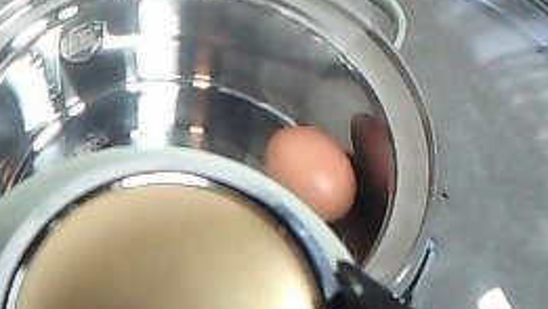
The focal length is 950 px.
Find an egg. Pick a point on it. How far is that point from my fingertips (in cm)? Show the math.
Where the fingertips would meet: at (161, 296), depth ≈ 13.3 cm
Egg: at (303, 156), depth ≈ 50.3 cm
Forward = object depth − fingertip depth = 50.3 − 13.3 = 37.0 cm
Right of the fingertips ≈ 7.5 cm
Down from the fingertips ≈ 0.1 cm
Distance = √(forward² + right² + down²) = √(37.0² + 7.5² + 0.1²) = 37.8 cm
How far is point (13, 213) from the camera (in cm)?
12.6
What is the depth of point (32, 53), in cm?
49.2
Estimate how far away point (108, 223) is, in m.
0.112
